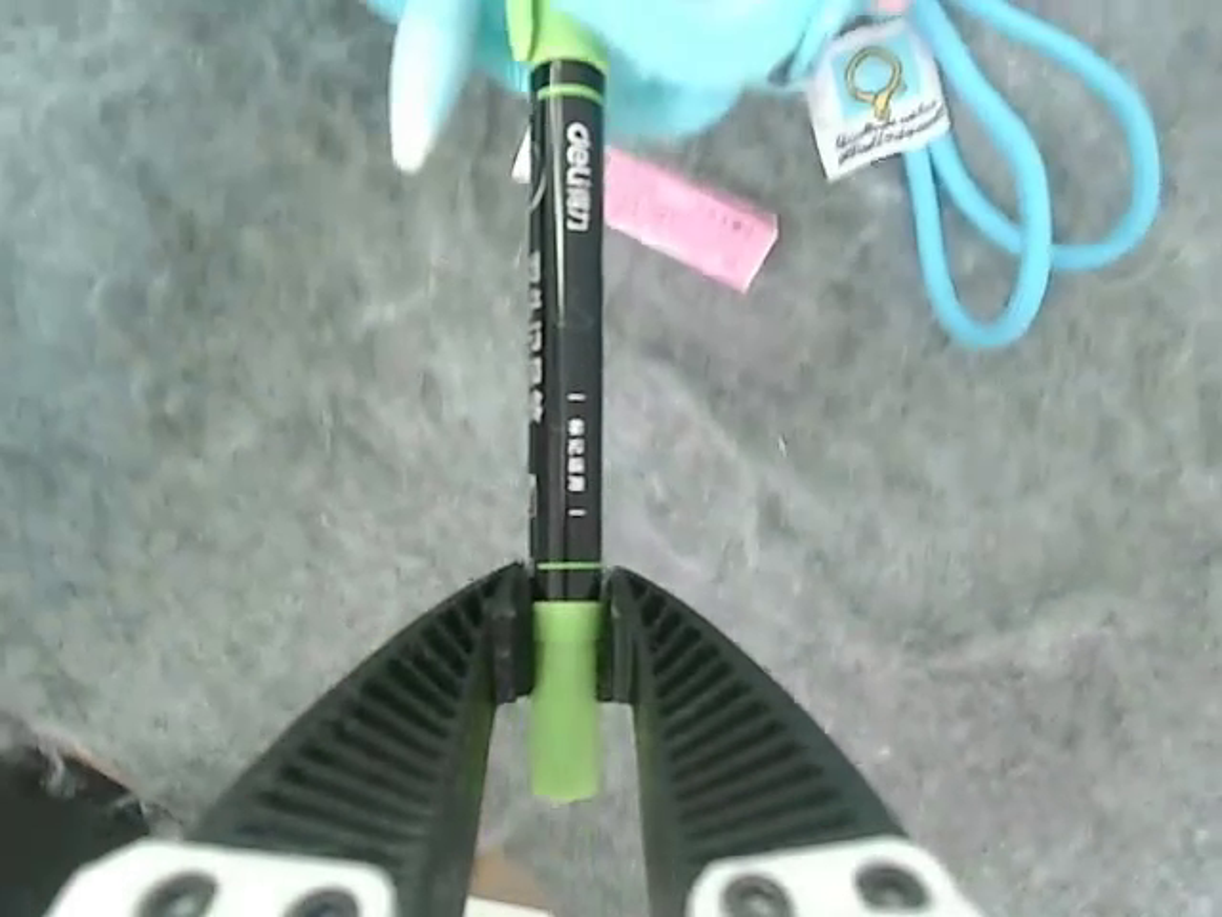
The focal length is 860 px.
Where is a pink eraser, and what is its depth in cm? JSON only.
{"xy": [688, 222], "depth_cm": 20.7}
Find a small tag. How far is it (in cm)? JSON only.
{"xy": [881, 100], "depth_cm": 19.5}
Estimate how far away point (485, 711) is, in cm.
11.1
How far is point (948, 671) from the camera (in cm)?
24.8
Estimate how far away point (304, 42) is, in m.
0.19
